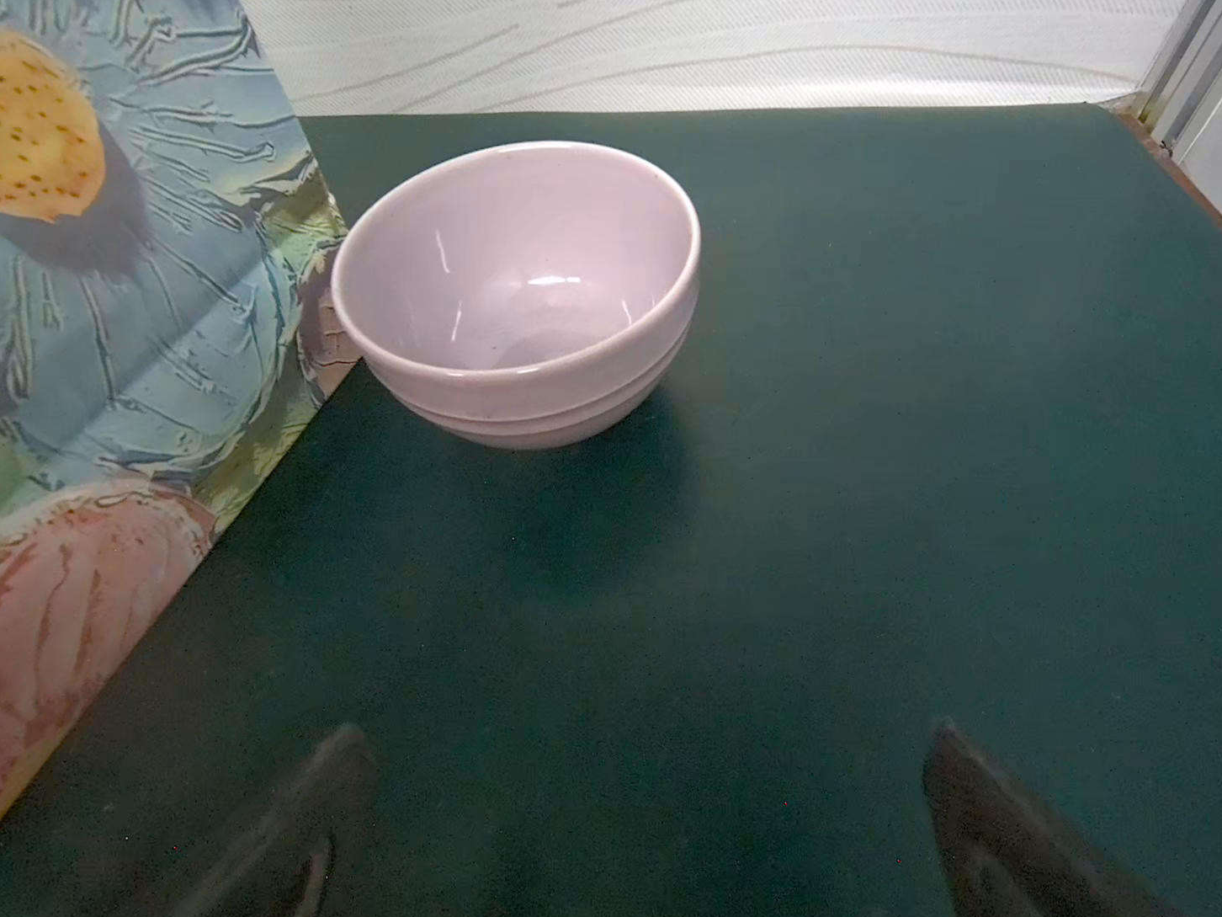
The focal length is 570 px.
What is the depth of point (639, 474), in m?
0.206
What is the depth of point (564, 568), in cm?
18.6
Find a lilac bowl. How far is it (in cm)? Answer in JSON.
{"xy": [514, 275], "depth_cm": 23.9}
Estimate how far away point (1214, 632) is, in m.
0.166
